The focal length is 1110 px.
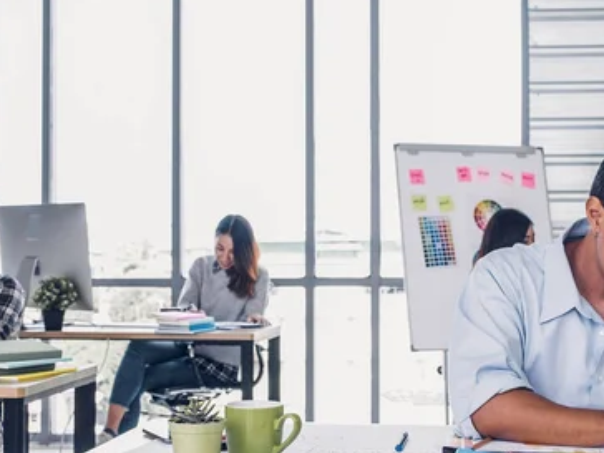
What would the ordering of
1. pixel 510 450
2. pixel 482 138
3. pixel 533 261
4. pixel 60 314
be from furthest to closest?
pixel 482 138 > pixel 60 314 > pixel 533 261 > pixel 510 450

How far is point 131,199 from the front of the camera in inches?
230

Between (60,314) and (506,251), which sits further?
(60,314)

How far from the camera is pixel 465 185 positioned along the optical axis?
4.54m

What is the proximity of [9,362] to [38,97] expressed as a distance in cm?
326

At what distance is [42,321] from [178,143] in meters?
1.25

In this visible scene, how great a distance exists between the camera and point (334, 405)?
5.62 meters

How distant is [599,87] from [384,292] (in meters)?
1.48

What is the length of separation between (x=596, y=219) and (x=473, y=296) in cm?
27

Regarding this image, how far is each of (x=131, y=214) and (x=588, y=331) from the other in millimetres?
4076

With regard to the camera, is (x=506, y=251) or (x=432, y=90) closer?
(x=506, y=251)

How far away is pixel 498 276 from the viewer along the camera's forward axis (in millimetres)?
2059

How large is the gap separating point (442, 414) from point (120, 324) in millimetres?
1669

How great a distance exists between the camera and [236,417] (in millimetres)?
1652

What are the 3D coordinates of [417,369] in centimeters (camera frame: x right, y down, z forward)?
(58, 72, 557)

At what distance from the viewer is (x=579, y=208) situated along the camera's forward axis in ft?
17.6

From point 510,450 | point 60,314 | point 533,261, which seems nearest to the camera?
point 510,450

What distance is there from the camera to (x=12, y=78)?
5.96m

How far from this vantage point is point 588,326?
79.6 inches

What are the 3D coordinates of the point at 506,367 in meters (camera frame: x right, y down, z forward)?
(0.36, 0.25, 1.96)

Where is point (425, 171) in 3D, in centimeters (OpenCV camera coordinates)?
(50, -22, 450)

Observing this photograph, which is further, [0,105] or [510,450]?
[0,105]

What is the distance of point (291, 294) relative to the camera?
565 centimetres
